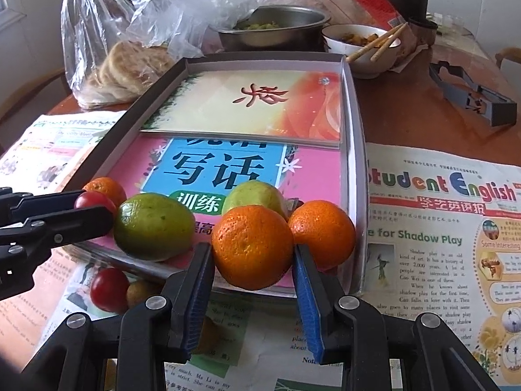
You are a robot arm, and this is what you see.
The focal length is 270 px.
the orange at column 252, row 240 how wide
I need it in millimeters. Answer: ~34 mm
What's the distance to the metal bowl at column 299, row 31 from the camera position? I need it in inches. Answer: ~12.8 in
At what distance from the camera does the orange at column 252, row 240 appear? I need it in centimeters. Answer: ~11.0 cm
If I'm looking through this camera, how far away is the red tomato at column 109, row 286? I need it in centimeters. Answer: ~14.5 cm
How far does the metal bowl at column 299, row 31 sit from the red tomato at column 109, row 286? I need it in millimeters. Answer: ~354 mm
